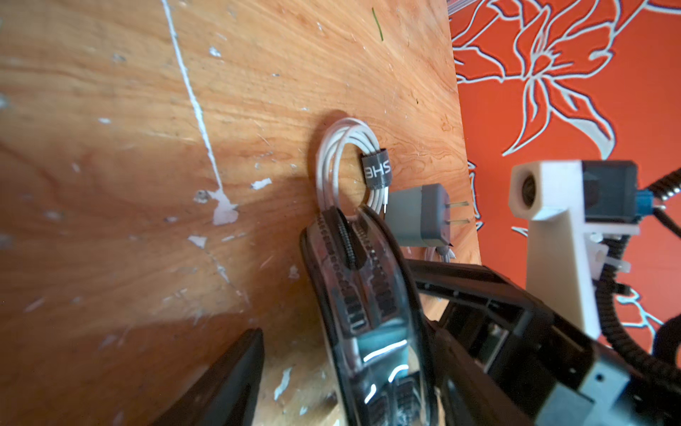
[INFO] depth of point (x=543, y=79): 19.7 inches
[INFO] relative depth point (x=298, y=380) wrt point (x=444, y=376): 1.2 inches
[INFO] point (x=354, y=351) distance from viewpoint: 3.2 inches
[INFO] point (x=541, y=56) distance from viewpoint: 19.7 inches
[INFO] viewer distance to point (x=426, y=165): 11.6 inches
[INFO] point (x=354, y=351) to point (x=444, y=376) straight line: 1.2 inches
